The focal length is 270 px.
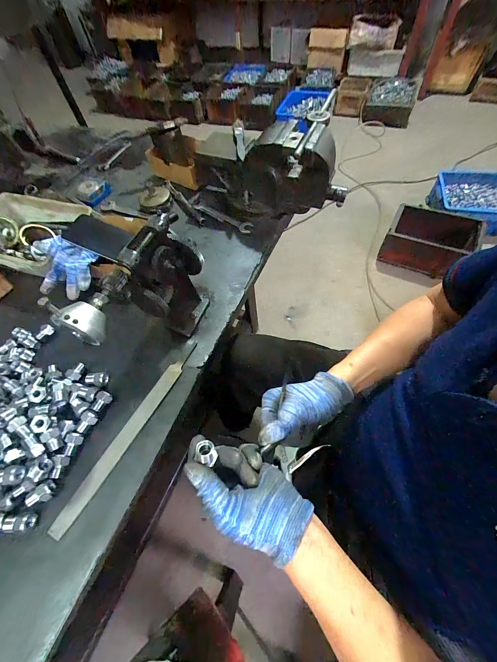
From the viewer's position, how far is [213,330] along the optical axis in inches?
18.75

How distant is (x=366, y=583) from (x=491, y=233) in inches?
62.48

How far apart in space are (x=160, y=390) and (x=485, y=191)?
1.86m

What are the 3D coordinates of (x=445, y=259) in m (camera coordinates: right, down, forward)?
(0.887, -0.322, 1.210)

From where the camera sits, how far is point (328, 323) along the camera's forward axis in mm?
1172

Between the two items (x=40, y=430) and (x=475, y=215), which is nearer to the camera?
(x=40, y=430)

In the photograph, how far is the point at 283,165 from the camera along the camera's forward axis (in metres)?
0.55

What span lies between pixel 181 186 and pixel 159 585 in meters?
1.05

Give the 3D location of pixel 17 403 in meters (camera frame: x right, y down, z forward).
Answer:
(-0.332, 0.105, 0.386)

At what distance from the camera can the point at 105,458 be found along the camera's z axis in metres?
0.37

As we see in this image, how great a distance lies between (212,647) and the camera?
0.39m

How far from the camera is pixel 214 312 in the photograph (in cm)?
49.4

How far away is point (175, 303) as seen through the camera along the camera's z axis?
1.564ft

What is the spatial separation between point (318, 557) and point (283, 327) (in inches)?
38.37

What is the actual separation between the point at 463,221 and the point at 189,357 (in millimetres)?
1475

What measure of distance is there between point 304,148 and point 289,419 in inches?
18.34

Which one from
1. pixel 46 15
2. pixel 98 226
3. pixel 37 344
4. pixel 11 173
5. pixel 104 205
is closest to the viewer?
pixel 37 344

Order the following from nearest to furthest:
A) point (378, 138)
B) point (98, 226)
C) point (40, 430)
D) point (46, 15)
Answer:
point (40, 430) < point (98, 226) < point (46, 15) < point (378, 138)

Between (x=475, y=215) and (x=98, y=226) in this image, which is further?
(x=475, y=215)

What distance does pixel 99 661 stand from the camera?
1.983 feet

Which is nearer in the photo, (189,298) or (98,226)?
(189,298)

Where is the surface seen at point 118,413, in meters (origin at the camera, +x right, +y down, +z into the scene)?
(-0.198, 0.126, 0.409)

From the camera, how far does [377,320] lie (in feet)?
3.70
